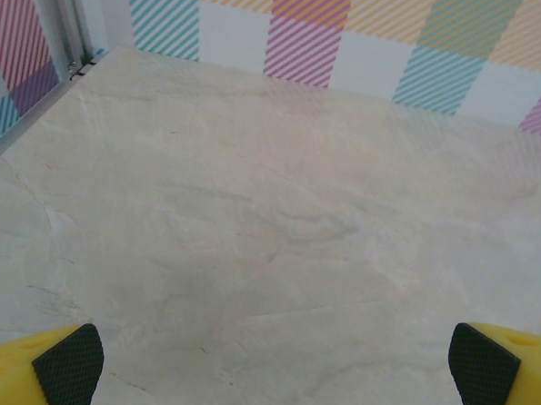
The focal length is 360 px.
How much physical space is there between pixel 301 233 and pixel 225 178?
0.09 metres

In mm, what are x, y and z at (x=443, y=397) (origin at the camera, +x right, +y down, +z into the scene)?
(114, 129, 231)

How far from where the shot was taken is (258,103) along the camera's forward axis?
0.43 m

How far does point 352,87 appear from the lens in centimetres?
47.2

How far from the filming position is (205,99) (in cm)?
42.1

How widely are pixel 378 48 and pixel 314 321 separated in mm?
338

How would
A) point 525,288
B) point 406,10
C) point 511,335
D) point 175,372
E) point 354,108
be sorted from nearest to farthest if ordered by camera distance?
point 511,335, point 175,372, point 525,288, point 406,10, point 354,108

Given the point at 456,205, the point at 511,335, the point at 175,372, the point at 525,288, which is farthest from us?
the point at 456,205

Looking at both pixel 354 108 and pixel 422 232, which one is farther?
pixel 354 108

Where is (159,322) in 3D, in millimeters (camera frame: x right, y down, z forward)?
(-75, 82, 239)

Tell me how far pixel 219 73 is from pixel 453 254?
0.35m

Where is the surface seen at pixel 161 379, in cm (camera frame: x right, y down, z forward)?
(-6.7, 10.8, 21.6)

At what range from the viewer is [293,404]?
216mm

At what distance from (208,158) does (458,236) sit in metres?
0.25

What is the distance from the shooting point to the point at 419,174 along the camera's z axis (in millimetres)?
382

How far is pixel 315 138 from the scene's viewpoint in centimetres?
40.0

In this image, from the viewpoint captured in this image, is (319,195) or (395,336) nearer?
(395,336)

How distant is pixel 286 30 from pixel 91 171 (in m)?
0.28

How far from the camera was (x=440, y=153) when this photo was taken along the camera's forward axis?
1.361 ft

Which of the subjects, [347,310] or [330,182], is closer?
[347,310]

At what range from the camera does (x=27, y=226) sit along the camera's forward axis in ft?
0.90

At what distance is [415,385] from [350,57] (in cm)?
36.8

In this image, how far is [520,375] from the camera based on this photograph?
67mm
